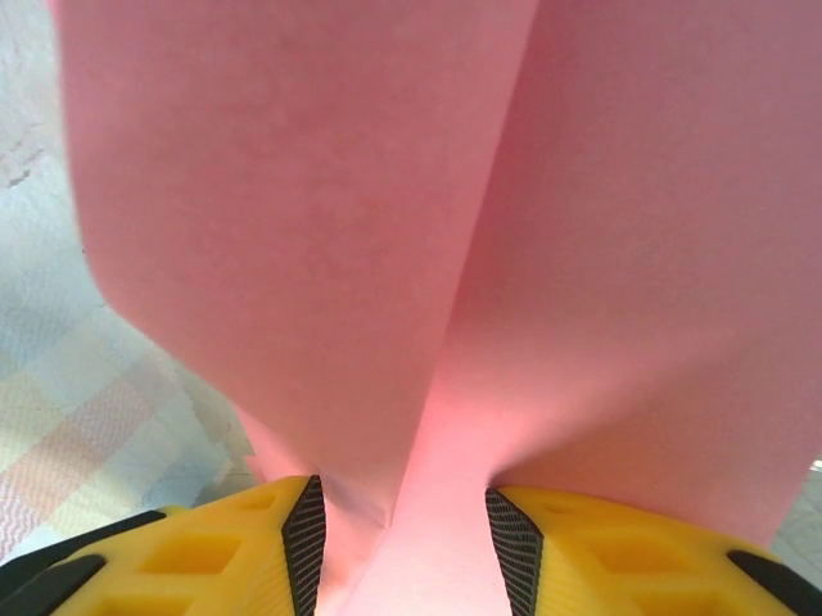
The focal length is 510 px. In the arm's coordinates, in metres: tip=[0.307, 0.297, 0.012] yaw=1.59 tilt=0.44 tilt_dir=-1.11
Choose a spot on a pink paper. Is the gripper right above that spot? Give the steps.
Pink paper: at (280, 161)
Where the gripper would land: (422, 480)
Gap right in the image ≈ -0.019 m
Gap up in the image ≈ 0.060 m
Image right, in the arm's axes = (cos(yaw), sin(yaw)) = (cos(1.59), sin(1.59)) = (-0.019, 1.000)
Image up, in the arm's axes = (-sin(yaw), cos(yaw)) = (-1.000, -0.019)
Move = gap right × image right + gap up × image up = -0.019 × (-0.019, 1.000) + 0.060 × (-1.000, -0.019) = (-0.060, -0.020) m
New position = tip + move = (0.307, 0.297) + (-0.060, -0.020) = (0.247, 0.277) m
Distance to move = √((-0.060)² + (-0.020)²) = 0.063 m
Lined up (within 0.02 m)? 0.063 ≥ 0.02, so no
